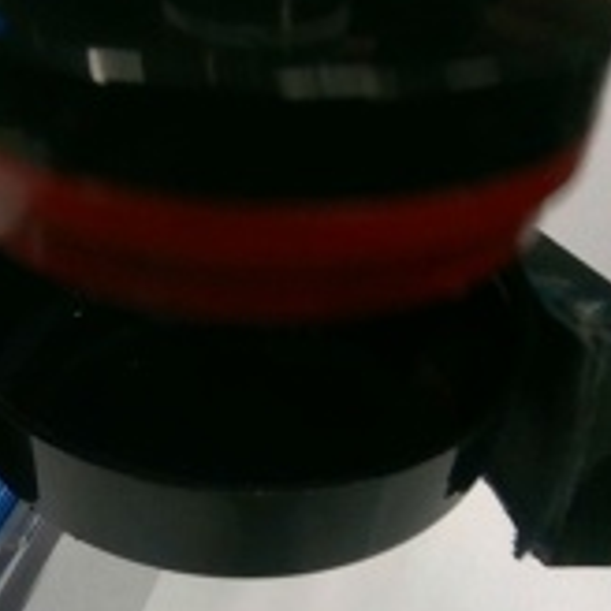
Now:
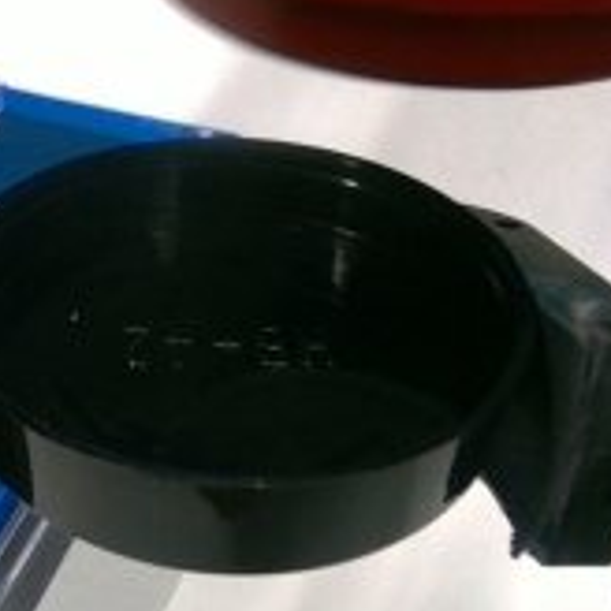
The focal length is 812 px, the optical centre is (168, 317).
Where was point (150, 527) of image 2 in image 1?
on the gripper
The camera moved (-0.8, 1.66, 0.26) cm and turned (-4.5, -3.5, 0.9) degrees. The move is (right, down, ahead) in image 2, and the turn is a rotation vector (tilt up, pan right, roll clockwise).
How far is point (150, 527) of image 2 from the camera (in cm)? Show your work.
Match in image 1: it moves with the camera, so can't triangulate
Depth ≈ 6.7 cm
